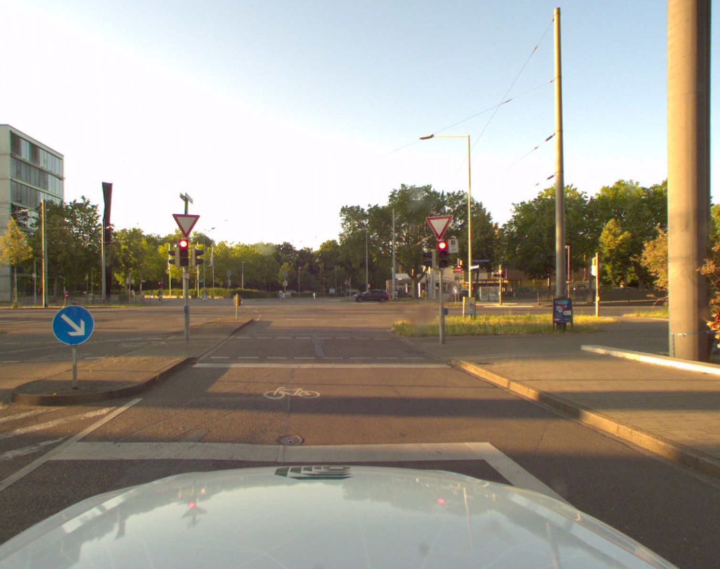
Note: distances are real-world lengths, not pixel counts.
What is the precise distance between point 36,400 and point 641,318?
23.7 meters

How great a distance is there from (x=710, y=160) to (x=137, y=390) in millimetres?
13373

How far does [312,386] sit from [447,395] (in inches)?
85.1

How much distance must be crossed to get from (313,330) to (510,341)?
290 inches

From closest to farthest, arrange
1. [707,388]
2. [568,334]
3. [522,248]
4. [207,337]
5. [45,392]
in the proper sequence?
1. [45,392]
2. [707,388]
3. [207,337]
4. [568,334]
5. [522,248]

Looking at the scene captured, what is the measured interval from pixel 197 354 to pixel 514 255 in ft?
218

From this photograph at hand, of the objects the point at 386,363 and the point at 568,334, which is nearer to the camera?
the point at 386,363

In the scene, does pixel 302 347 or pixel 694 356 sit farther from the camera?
pixel 302 347

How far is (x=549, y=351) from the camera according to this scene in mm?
11787

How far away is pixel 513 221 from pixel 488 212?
38.7ft

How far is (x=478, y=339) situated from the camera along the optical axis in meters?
15.4

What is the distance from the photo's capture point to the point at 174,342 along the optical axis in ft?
45.6

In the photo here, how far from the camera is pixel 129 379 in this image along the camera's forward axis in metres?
7.28

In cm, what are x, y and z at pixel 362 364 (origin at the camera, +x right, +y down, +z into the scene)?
(0, 175, 1023)

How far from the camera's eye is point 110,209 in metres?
67.0

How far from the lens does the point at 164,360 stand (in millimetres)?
9334

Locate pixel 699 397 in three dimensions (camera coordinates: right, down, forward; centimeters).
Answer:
(441, 147, 665)

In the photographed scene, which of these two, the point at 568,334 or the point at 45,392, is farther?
the point at 568,334

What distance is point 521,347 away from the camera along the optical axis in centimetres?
1272

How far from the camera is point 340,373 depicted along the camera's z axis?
8.95 meters

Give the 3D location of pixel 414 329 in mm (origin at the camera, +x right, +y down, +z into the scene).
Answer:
(1969, 1701, 17962)

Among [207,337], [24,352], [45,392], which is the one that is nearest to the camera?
[45,392]

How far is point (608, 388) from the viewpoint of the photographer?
7.17 m
